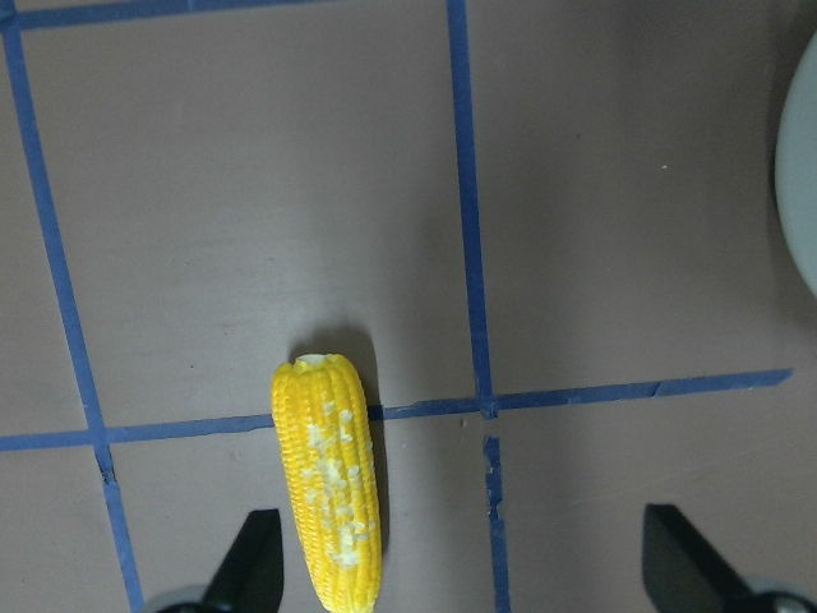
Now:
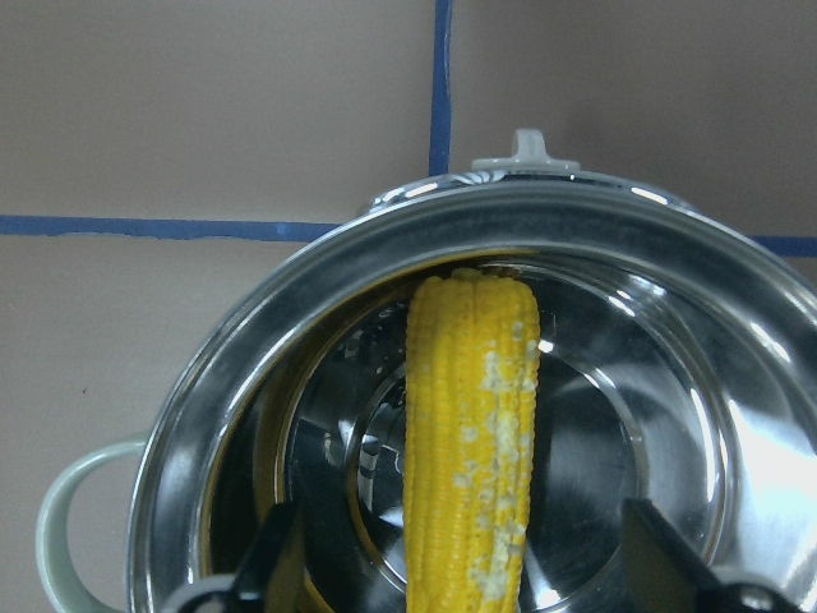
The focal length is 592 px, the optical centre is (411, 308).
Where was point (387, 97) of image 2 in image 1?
out of view
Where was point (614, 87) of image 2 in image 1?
out of view
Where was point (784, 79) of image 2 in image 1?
out of view
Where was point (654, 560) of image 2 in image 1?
on the gripper
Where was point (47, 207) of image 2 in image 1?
out of view
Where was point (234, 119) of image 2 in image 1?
out of view
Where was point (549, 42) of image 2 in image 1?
out of view
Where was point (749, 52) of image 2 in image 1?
out of view
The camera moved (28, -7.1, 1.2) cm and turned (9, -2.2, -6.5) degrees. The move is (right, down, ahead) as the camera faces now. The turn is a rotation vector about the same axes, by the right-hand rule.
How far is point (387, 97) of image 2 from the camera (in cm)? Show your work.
Match in image 1: out of view, so can't triangulate
Depth by eye ≈ 29.5 cm
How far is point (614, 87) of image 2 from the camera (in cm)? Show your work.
Match in image 1: out of view, so can't triangulate
Depth by eye ≈ 28.9 cm
